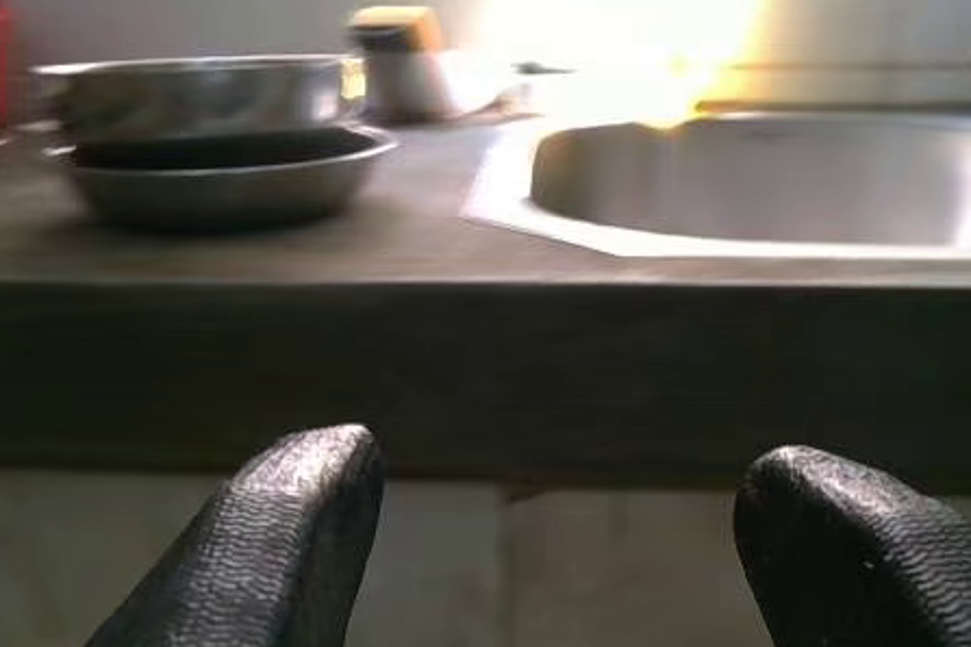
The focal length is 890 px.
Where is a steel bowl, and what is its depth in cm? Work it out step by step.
Pixel: (181, 98)
Edge pixels: (46, 106), (352, 91)
Size in pixels = √((352 − 46)² + (106 − 91)²) = 306 px
True size ≈ 13.2 cm
Distance from the camera = focal length × true size / size in pixels = 890 × 13.2 / 306 = 38.4 cm
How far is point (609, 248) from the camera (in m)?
0.359
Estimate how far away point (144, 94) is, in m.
0.360
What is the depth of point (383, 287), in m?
0.319
